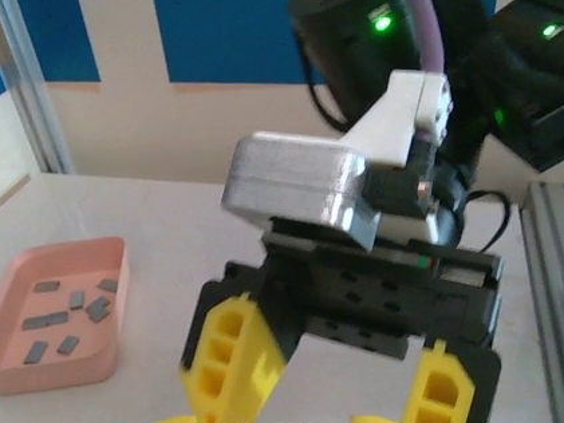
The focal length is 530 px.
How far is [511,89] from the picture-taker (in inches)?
9.13

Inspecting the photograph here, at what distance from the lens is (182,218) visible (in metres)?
0.690

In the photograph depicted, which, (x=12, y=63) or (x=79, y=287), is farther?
(x=12, y=63)

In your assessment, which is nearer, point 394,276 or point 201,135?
point 394,276

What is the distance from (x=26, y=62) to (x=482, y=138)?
72.5 cm

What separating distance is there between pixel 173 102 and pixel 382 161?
2.175ft

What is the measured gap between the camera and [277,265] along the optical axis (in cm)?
22.7

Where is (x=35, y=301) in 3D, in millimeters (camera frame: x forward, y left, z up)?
(571, 274, -100)

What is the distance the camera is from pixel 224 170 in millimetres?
811

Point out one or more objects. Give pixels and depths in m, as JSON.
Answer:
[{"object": "pink tray", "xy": [113, 331], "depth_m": 0.484}, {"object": "staples", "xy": [54, 319], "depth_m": 0.541}]

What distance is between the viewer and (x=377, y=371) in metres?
0.464

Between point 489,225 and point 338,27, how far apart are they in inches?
19.26

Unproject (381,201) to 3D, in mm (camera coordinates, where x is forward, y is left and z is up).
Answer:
(154, -29, 3)

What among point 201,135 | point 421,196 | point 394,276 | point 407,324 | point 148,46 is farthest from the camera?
point 201,135

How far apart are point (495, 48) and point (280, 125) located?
52.9 cm

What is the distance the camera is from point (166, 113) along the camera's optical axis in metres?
0.785

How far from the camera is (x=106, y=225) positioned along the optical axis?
69.2cm

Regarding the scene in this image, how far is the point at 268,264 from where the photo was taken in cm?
22.9
